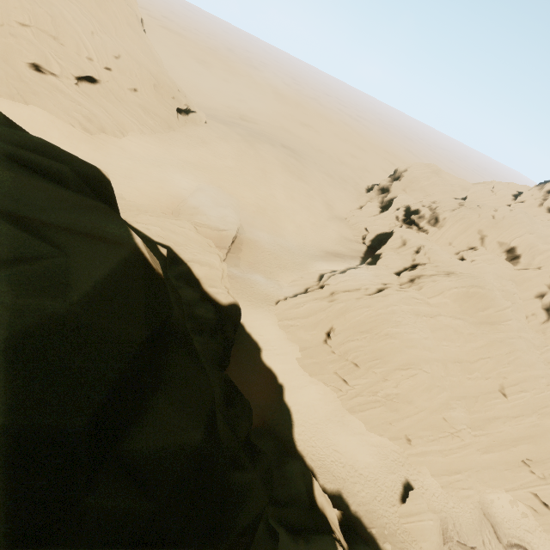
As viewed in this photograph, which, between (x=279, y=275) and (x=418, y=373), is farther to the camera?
(x=279, y=275)

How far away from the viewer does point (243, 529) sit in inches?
158

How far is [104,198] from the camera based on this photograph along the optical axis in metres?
4.52

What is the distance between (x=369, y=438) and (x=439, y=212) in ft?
128

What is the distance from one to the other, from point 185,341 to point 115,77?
51758mm

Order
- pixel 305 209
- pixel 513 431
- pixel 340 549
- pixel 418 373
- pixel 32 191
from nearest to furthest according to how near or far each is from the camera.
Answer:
pixel 32 191 < pixel 340 549 < pixel 418 373 < pixel 513 431 < pixel 305 209

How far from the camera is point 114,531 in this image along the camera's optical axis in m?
2.24

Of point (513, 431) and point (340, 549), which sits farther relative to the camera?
point (513, 431)

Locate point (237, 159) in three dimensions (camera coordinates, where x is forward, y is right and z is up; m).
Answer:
(50.16, -6.82, 21.08)

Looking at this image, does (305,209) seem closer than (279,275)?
No

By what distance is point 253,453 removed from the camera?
4.95 meters

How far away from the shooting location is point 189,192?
40750 millimetres

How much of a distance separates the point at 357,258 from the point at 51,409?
49.6m

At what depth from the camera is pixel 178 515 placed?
2.86 meters

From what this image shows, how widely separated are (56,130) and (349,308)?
4288cm

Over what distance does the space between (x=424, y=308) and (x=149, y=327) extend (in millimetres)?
33498

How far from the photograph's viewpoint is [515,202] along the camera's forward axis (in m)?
50.8

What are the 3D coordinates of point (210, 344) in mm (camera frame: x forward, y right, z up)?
(20031, -4726, -5039)

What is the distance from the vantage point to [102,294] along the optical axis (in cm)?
225

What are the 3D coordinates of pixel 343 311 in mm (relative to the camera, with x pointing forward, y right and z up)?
(31156, 7740, -4138)

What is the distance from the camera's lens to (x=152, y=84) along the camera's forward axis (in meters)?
43.9

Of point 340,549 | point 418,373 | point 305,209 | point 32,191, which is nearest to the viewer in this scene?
point 32,191

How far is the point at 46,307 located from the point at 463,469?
4210 cm
